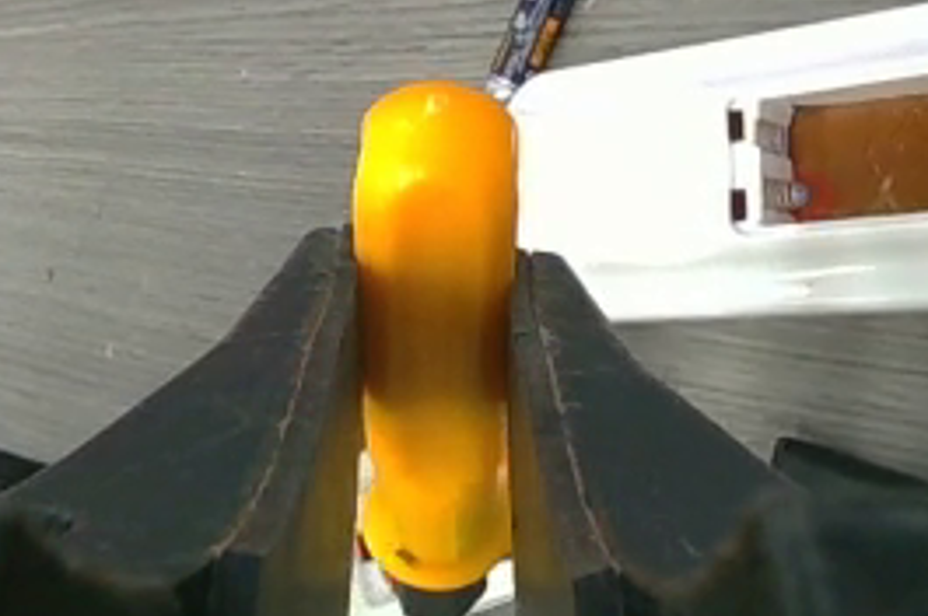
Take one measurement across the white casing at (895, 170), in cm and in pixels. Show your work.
Physical size: about 4.7 cm
Endpoints: (887, 13), (903, 310)
Size in the image = sqrt((903 - 887)^2 + (310 - 13)^2) = 297 px
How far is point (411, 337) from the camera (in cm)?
13.3
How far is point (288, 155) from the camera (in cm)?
33.2
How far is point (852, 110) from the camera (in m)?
0.227
